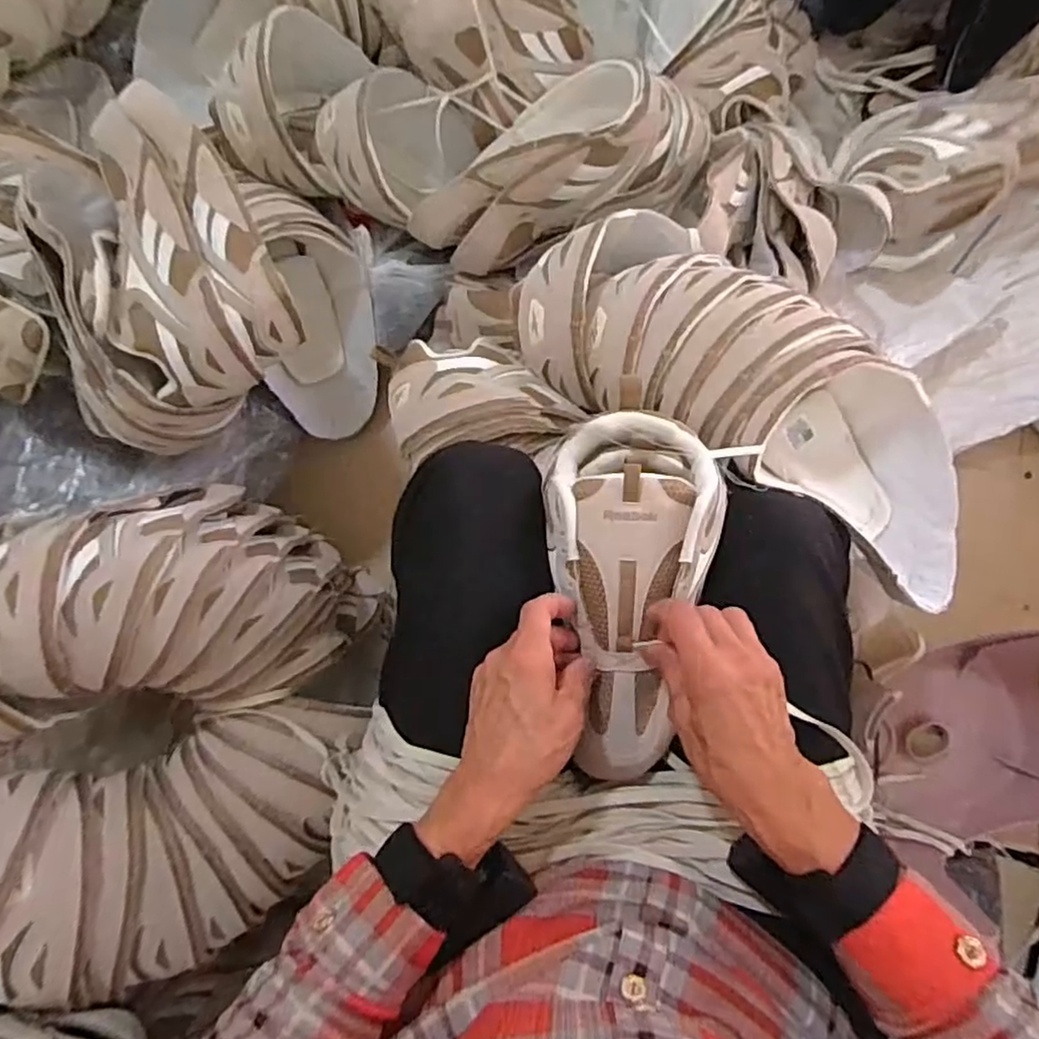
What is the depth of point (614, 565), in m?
0.421
